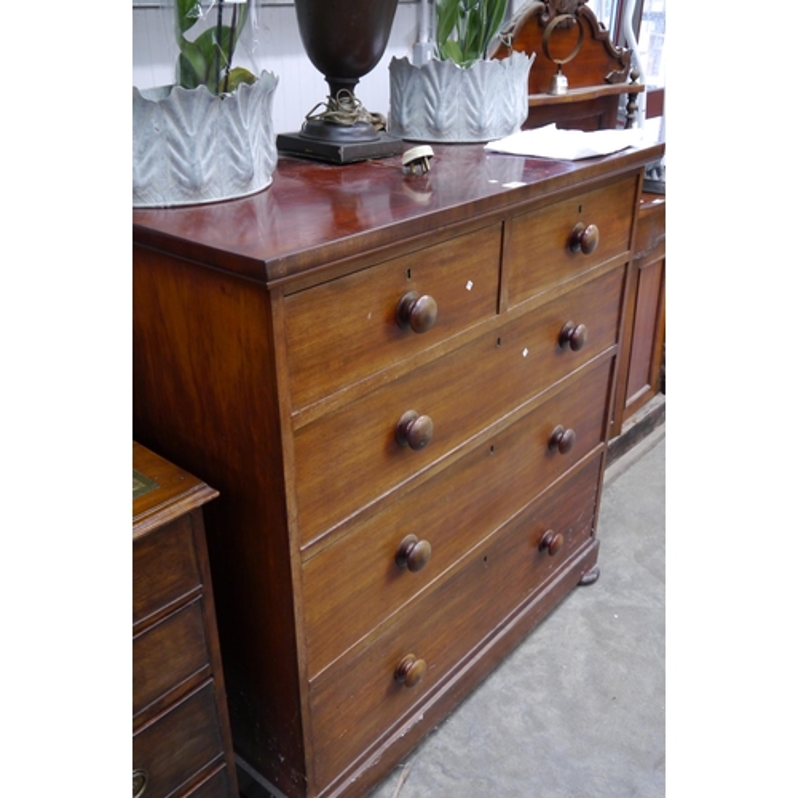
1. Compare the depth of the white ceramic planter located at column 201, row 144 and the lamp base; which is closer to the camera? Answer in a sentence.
The white ceramic planter is the nearer one.
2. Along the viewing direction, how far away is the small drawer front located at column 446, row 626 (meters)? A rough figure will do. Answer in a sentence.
That's 2.6 m.
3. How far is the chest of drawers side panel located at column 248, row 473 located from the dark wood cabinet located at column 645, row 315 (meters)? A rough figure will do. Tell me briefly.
Approximately 2.0 m.
